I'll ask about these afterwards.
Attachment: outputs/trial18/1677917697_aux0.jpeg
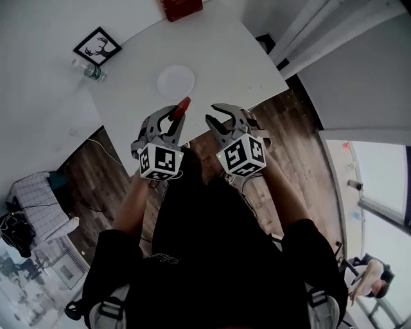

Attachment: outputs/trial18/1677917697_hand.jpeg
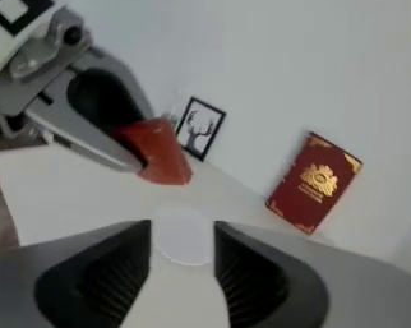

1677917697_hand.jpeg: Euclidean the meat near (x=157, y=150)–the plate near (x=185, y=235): 294 mm
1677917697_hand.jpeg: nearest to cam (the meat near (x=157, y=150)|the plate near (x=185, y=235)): The meat
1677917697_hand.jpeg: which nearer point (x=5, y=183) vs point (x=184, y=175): Point (x=184, y=175)
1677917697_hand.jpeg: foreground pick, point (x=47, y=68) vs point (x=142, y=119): Point (x=47, y=68)
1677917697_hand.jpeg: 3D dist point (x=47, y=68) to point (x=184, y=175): 133 mm
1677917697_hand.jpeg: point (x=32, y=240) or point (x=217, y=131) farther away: Point (x=217, y=131)
